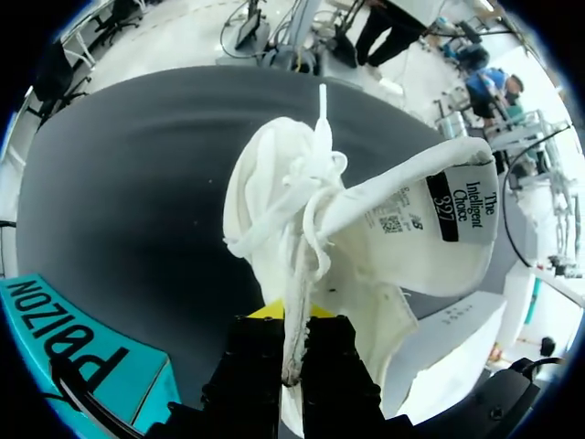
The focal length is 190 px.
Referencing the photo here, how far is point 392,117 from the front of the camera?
0.26 meters

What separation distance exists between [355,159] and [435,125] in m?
1.93

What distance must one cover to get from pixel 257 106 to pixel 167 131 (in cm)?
11.9

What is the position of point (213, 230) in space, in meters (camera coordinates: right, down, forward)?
(-0.085, 0.006, 0.191)

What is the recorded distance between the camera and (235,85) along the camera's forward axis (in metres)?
0.20

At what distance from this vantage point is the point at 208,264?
0.618 ft

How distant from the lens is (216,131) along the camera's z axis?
196 millimetres

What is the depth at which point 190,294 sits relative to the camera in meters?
0.18

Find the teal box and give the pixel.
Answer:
(54, 337)

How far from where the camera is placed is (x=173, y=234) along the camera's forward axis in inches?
7.13

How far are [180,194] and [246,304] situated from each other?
141 mm

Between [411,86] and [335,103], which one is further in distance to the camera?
[411,86]

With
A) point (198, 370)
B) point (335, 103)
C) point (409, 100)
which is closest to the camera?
point (198, 370)

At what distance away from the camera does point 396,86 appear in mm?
1262

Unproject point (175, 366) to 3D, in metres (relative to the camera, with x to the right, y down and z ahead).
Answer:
(-0.157, 0.187, 0.167)

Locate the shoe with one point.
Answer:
(384, 238)

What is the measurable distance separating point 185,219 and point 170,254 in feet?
0.14

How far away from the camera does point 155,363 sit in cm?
13.8

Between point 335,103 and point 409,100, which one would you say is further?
point 409,100
